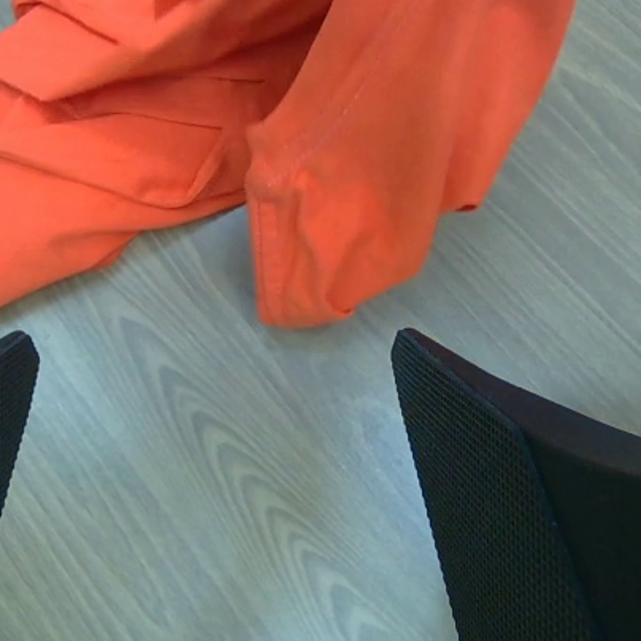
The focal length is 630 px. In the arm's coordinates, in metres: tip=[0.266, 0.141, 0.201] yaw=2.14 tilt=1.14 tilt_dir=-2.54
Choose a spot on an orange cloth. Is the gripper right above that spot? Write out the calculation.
Orange cloth: at (330, 53)
Spot straight below the gripper: (254, 396)
Error right in the picture: about 0.038 m
Error up in the picture: about 0.112 m
Picture right, in the arm's axes = (cos(yaw), sin(yaw)) = (cos(2.14), sin(2.14)) = (-0.539, 0.842)
Picture up, in the arm's axes = (-sin(yaw), cos(yaw)) = (-0.842, -0.539)
Move = error right * picture right + error up * picture up = 0.038 * (-0.539, 0.842) + 0.112 * (-0.842, -0.539) = (-0.115, -0.028) m
Goal = tip + move = (0.266, 0.141) + (-0.115, -0.028) = (0.151, 0.113) m
Length of the move = sqrt((-0.115)^2 + (-0.028)^2) = 0.118 m
Lined up (within 0.02 m)? 0.118 >= 0.02, so no
